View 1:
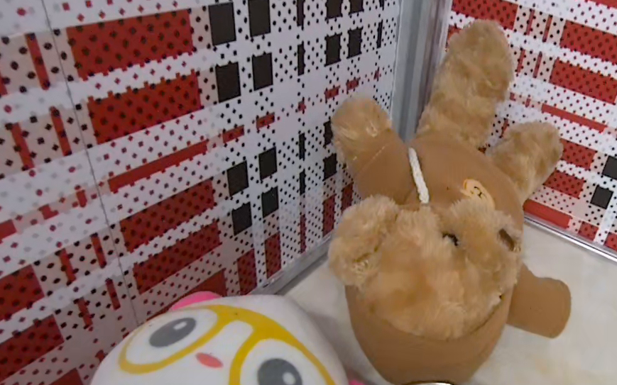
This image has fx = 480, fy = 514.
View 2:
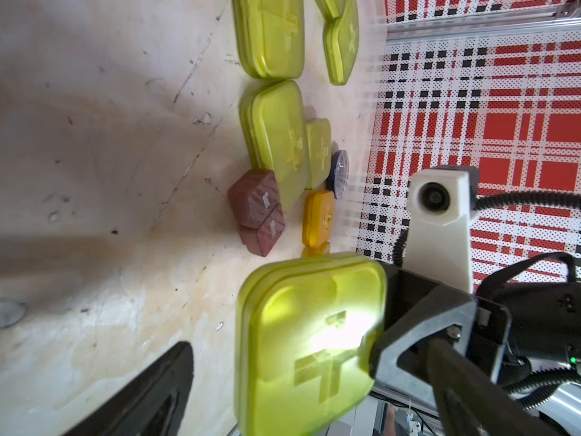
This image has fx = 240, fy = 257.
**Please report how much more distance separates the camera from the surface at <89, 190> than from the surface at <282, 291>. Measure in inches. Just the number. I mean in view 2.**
0.8

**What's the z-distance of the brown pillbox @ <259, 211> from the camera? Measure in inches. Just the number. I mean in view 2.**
7.2

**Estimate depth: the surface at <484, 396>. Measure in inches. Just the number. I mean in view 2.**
2.5

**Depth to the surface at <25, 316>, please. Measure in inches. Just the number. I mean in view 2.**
3.8

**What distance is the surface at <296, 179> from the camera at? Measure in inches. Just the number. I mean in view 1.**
18.1

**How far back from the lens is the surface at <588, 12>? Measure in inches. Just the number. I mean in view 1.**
16.2

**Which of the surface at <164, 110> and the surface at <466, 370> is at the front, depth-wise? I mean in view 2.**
surface at <466, 370>

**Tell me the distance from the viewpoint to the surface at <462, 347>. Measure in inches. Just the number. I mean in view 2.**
5.3

